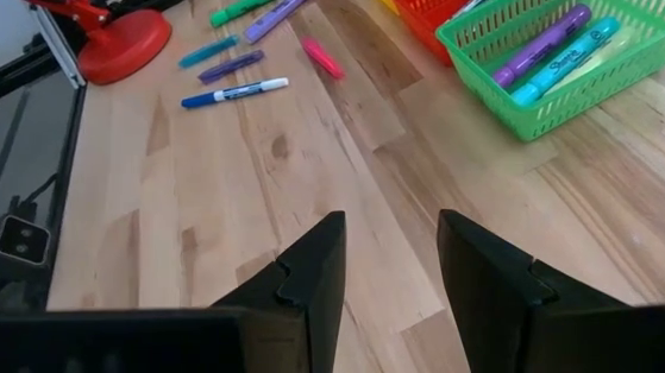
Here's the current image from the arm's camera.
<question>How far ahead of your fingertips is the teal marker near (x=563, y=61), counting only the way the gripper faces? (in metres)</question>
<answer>0.21 metres</answer>
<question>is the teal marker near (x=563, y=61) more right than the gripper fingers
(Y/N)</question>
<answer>Y</answer>
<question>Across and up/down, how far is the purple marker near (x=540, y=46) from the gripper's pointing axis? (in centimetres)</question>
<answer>14 centimetres to the right; 3 centimetres up</answer>
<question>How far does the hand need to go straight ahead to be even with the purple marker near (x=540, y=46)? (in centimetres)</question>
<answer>23 centimetres</answer>
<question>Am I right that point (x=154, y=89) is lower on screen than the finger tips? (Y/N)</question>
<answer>N</answer>
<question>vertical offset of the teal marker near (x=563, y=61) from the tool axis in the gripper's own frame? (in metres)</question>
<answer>0.02 metres up</answer>
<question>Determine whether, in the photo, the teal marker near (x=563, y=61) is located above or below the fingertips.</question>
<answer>above</answer>
